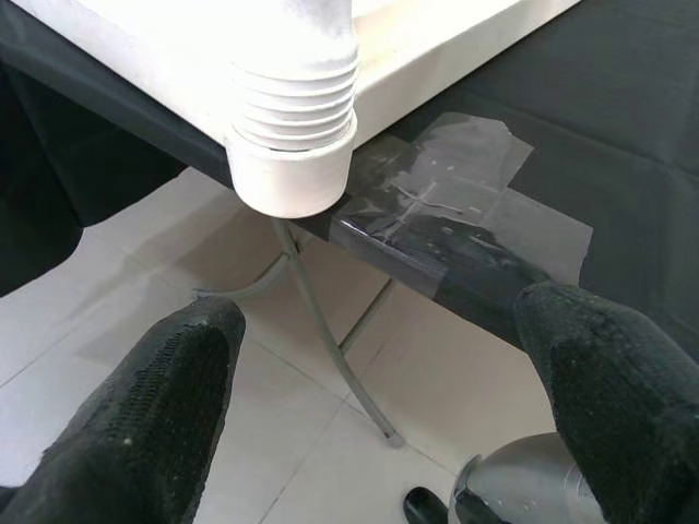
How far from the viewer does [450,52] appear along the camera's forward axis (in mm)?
271

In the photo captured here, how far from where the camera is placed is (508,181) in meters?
0.254

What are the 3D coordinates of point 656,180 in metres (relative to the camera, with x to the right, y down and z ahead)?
(0.180, -0.047, 0.268)

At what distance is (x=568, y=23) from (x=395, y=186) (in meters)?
0.285

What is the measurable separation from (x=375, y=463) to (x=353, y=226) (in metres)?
0.692

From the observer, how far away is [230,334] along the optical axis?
3.53 inches

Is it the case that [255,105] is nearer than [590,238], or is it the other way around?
[255,105]

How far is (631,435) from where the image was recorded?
0.210ft

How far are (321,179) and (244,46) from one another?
0.214 ft

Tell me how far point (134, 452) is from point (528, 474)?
38.1 cm

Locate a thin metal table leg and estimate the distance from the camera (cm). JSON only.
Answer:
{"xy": [329, 340], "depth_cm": 77.2}

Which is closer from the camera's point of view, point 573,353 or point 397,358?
point 573,353

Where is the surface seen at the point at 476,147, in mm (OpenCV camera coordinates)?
(73, -68, 271)

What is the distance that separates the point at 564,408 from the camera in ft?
0.266

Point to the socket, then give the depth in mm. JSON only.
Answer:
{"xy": [293, 143], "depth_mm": 181}

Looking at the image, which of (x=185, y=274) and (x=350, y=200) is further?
(x=185, y=274)

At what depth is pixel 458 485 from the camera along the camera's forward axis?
49.0cm

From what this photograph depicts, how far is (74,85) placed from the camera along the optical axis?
0.906 ft

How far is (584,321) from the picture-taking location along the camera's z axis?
77 mm
